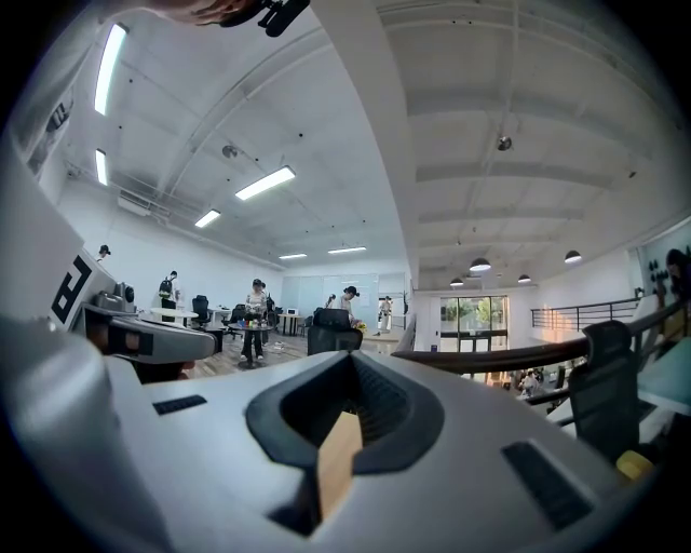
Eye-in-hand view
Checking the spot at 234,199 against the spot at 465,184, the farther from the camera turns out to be the spot at 234,199.
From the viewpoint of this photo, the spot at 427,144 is 2.06m away.
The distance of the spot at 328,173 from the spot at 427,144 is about 1.83m.
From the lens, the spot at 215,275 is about 4.39m away.
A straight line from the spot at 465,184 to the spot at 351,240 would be 3.71m long.
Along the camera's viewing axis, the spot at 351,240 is 5.47m out.
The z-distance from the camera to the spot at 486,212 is 3.20m.
